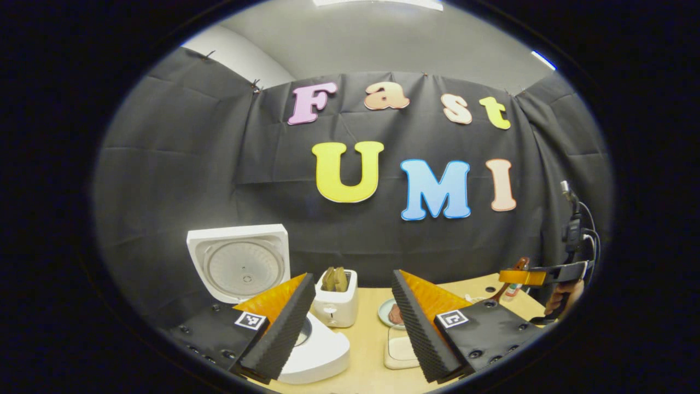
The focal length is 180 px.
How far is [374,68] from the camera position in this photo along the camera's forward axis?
63.88 inches

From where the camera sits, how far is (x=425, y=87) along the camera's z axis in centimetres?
74.7

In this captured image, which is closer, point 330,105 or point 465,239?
point 465,239

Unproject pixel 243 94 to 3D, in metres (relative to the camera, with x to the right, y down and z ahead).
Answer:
(-0.757, -0.835, 0.822)

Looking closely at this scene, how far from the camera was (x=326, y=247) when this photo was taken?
854 millimetres

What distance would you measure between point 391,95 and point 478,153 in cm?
59.7

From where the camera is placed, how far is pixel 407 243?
0.796m

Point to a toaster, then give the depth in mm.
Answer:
(338, 298), 457 mm

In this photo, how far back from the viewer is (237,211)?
0.894m

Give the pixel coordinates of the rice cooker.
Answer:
(314, 351)

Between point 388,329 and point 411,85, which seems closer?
point 388,329

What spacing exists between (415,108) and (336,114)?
1.427 feet

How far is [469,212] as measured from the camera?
732mm

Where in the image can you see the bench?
[366,355]

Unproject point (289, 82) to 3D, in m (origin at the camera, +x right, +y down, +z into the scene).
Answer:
(-0.453, -0.969, 0.925)

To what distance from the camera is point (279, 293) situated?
10.2 centimetres

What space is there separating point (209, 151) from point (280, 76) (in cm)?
215.0

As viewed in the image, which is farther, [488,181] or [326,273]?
[488,181]

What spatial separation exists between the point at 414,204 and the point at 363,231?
283 mm

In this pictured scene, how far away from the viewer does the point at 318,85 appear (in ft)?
2.852
